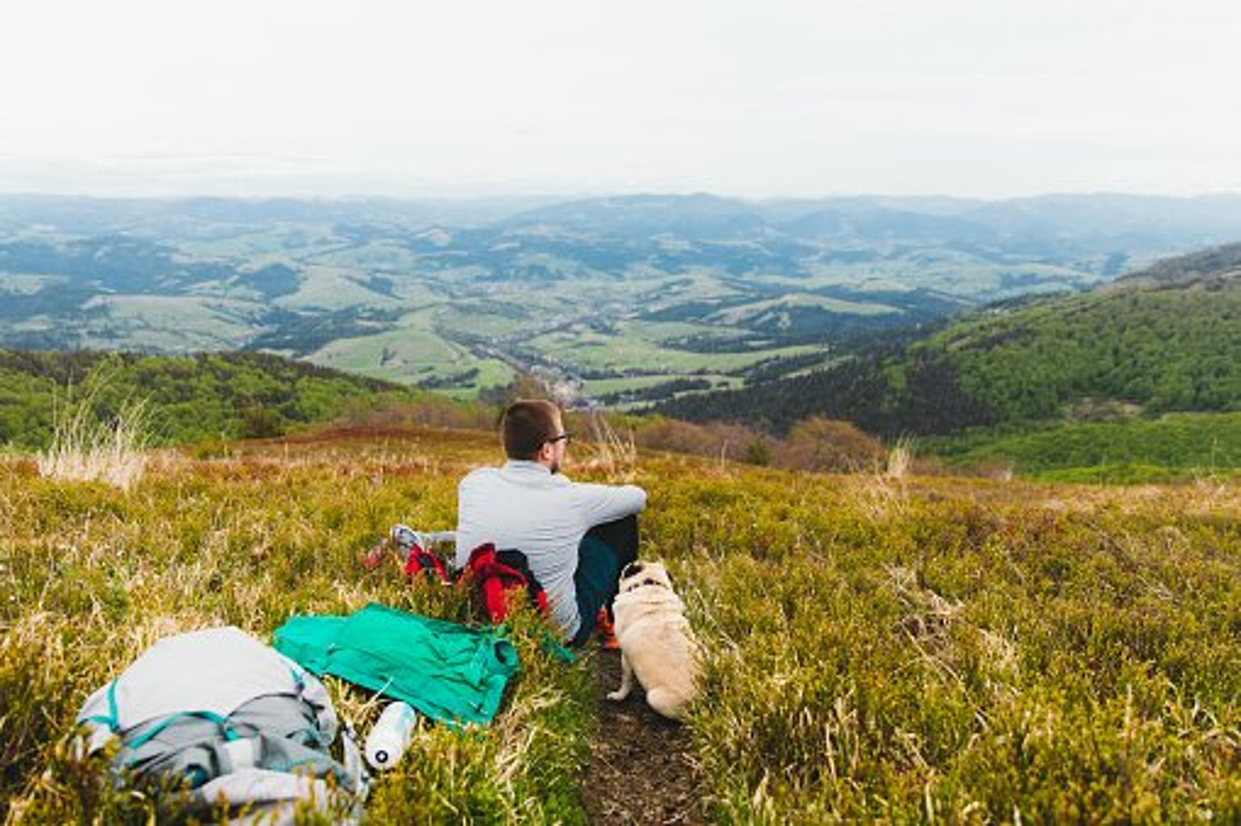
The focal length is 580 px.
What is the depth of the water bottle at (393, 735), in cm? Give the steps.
Opposite edges: (410, 705), (372, 767)
True span: about 35.8 cm
Apparent span = sqrt((410 - 372)^2 + (767 - 705)^2) = 73 px
Depth = focal length * true span / apparent span = 580 * 35.8 / 73 = 284.4 cm
